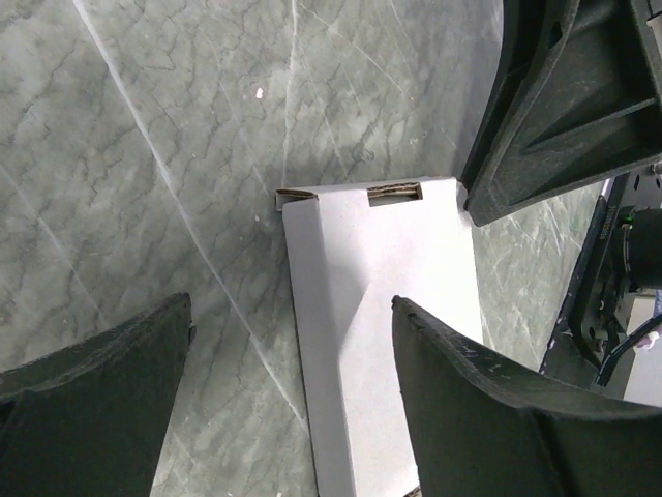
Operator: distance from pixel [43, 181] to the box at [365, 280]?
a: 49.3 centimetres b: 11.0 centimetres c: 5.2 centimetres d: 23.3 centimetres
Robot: b
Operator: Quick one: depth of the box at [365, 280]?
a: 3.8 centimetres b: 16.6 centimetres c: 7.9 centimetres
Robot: b
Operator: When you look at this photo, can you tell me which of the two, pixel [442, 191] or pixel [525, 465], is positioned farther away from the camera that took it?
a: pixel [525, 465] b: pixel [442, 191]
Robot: b
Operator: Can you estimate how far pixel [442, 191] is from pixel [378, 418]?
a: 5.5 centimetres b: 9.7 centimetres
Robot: b
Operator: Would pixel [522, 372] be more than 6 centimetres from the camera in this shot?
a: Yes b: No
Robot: a
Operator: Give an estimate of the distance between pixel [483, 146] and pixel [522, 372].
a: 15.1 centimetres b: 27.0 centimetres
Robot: a
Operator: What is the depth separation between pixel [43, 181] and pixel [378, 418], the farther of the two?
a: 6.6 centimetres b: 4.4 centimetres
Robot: b
